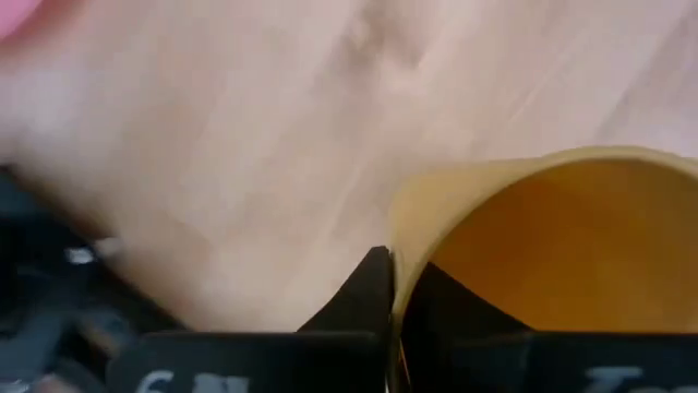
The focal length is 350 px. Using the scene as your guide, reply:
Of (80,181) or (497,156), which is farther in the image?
(80,181)

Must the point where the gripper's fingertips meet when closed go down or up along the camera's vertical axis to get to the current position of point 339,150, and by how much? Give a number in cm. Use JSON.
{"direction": "up", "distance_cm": 4.8}

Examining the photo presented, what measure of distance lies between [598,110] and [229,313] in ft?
0.811

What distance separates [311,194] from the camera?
0.212 m

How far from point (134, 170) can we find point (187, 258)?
2.62 inches

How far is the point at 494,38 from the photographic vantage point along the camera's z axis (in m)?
0.184

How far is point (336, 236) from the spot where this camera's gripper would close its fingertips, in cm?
10.6

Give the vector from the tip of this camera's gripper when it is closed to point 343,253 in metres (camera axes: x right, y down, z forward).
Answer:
(-0.016, 0.014, 0.105)

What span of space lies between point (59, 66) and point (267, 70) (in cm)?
14.3

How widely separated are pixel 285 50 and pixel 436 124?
9.6cm

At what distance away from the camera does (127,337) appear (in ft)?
0.737

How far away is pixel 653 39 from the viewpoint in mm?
172

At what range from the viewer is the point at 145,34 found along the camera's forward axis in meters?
0.214

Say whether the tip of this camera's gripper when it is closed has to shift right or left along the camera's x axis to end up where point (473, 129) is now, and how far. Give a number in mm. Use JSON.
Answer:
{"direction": "right", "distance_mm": 56}

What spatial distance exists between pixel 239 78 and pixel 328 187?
84mm

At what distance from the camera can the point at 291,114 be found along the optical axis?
20.7 centimetres

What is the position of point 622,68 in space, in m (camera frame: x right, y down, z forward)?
(0.136, -0.066, 0.176)

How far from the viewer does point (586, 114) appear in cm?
18.2

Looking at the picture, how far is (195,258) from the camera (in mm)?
232

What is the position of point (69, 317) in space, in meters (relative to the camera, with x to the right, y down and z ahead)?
(-0.185, 0.077, 0.229)

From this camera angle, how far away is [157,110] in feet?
0.724

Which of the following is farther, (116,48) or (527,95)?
(116,48)

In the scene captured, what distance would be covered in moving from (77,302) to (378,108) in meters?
0.229

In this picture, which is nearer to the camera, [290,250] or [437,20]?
[437,20]

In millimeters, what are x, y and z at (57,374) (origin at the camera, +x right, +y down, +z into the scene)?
(-204, 122, 242)
